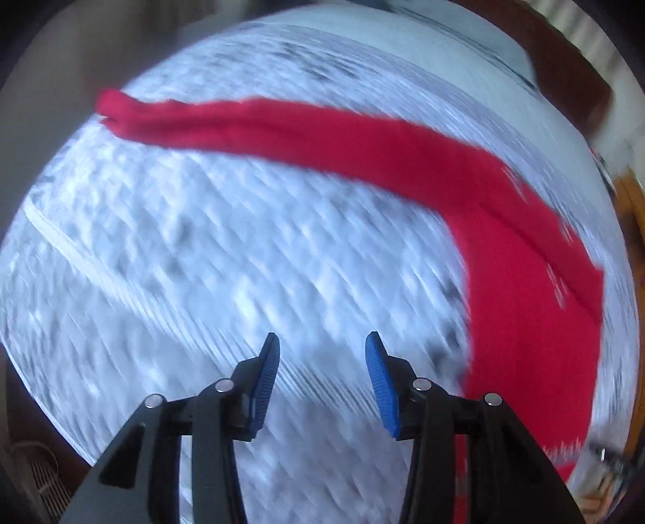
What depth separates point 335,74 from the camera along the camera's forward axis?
0.939ft

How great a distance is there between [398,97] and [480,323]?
1.115 feet

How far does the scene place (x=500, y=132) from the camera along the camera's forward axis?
372 millimetres

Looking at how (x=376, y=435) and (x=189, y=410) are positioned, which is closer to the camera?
(x=189, y=410)

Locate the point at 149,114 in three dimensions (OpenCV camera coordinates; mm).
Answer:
(-197, -182, 185)

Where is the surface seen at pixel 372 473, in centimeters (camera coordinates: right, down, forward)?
(3.6, 14.2, 13.1)

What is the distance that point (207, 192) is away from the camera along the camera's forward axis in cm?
17.6

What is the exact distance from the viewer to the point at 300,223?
0.604ft

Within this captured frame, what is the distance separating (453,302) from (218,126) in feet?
0.912

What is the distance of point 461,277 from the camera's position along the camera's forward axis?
206 millimetres

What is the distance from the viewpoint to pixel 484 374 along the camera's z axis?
17.4cm

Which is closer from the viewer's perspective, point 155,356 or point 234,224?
point 155,356

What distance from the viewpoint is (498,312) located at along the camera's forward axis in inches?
7.90

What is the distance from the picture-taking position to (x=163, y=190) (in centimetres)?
16.7

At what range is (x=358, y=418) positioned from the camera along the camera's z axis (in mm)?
144

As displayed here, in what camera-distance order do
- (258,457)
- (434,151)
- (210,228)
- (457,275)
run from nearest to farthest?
(258,457) → (210,228) → (457,275) → (434,151)

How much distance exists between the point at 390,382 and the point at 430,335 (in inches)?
4.57

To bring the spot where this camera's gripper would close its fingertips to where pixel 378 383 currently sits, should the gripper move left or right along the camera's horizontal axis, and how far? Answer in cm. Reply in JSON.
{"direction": "right", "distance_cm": 2.3}

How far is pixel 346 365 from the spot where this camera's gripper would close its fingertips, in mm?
39

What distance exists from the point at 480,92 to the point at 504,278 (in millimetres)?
598

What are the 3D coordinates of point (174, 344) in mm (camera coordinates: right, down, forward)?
(-95, 45, 134)

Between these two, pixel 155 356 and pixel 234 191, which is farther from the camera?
pixel 234 191

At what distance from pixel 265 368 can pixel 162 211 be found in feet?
0.499

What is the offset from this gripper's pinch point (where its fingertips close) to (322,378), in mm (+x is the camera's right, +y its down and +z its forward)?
(1, 32, 19)

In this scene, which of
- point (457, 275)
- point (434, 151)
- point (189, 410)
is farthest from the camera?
point (434, 151)

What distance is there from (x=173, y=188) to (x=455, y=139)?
37.2 centimetres

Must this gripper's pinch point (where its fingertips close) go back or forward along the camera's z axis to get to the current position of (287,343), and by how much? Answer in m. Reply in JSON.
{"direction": "forward", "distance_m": 0.021}
